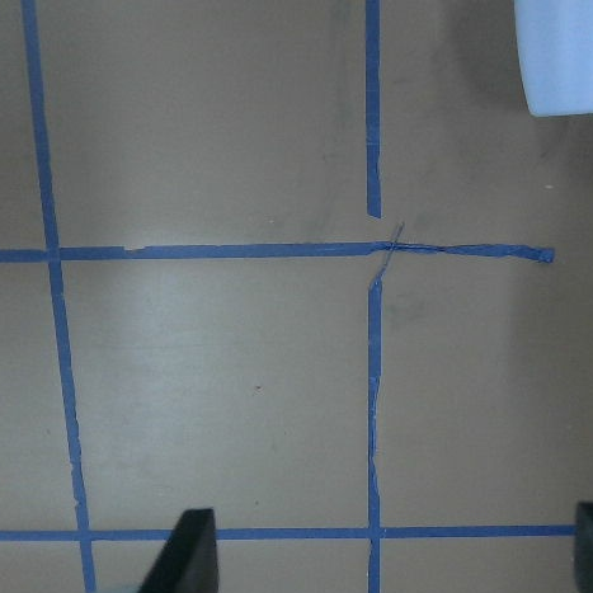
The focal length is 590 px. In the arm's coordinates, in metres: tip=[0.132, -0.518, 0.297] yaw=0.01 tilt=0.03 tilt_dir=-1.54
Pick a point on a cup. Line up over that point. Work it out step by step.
Cup: pixel (575, 57)
Where the gripper would land: (366, 327)
Offset right in the picture ≈ 0.131 m
Offset up in the picture ≈ 0.179 m
Picture right, in the arm's axes = (cos(yaw), sin(yaw)) = (cos(0.01), sin(0.01)) = (1.000, 0.010)
Picture up, in the arm's axes = (-sin(yaw), cos(yaw)) = (-0.010, 1.000)
Move = offset right · picture right + offset up · picture up = 0.131 · (1.000, 0.010) + 0.179 · (-0.010, 1.000) = (0.129, 0.180) m
Target = tip + move = (0.132, -0.518) + (0.129, 0.180) = (0.261, -0.338) m
Distance to move = √(0.129² + 0.180²) = 0.221 m
Already lined up (within 0.02 m)? 0.221 ≥ 0.02, so no
